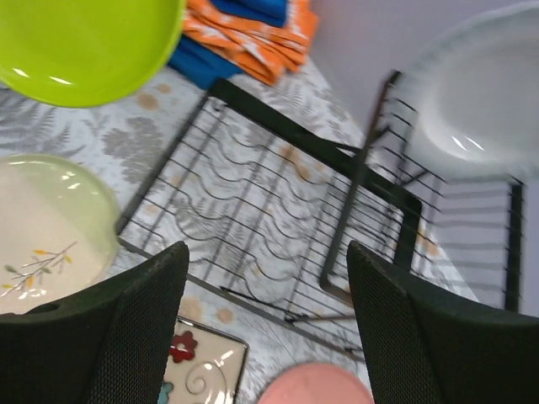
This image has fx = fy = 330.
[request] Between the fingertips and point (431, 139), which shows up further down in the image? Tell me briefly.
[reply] In the image, the fingertips appear further down.
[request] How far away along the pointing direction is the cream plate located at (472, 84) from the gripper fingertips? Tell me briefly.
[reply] Roughly 22.2 centimetres.
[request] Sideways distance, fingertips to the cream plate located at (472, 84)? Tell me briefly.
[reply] Estimate: 20.3 centimetres right.
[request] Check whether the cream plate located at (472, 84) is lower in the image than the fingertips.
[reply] No.
